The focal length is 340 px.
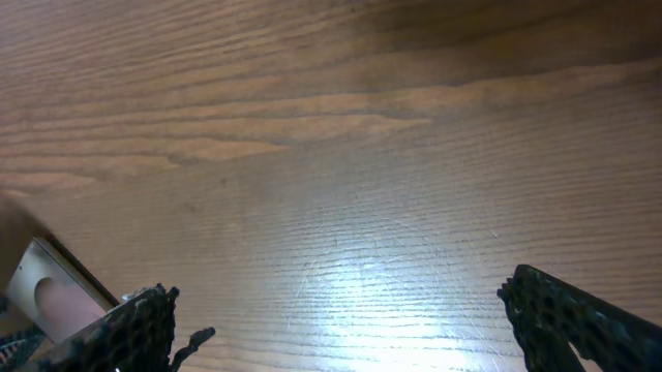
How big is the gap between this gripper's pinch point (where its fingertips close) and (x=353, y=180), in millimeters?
152

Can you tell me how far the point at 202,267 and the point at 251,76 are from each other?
0.524 feet

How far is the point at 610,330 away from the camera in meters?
0.062

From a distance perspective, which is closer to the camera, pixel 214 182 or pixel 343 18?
pixel 343 18

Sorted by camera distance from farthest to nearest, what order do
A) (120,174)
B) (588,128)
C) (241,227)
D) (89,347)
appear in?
(120,174)
(241,227)
(588,128)
(89,347)

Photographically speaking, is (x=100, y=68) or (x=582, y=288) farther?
(x=100, y=68)

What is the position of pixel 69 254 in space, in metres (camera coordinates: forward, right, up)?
(0.314, -0.244, -0.066)

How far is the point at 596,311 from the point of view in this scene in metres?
0.065

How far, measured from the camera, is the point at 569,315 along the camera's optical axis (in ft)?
0.231

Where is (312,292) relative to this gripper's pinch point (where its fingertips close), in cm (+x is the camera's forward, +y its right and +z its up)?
(16.2, -1.1, -4.8)

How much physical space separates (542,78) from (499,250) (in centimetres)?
11.3

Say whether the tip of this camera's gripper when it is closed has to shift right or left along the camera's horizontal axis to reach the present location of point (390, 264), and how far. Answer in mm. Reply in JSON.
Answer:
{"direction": "right", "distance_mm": 45}

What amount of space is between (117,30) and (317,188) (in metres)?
0.215

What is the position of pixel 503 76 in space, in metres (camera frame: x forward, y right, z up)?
(0.211, 0.111, 0.068)

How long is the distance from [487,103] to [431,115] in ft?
0.115

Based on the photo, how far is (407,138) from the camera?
0.752 feet

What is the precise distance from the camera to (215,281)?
0.277 meters

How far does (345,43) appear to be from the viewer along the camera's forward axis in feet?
0.764

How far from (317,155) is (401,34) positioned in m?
0.100

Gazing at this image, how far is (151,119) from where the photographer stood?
277 millimetres

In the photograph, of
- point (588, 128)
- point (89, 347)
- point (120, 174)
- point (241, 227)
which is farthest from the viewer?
point (120, 174)

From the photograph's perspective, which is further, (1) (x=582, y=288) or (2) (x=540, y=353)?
(1) (x=582, y=288)

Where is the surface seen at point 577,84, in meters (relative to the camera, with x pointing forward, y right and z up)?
(0.202, 0.152, 0.061)

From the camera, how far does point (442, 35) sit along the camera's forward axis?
21.8 cm

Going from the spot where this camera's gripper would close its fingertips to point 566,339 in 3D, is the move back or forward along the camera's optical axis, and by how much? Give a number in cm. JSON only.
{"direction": "back", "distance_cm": 2.7}

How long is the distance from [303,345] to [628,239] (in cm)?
23.1

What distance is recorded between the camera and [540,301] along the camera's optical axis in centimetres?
7.8
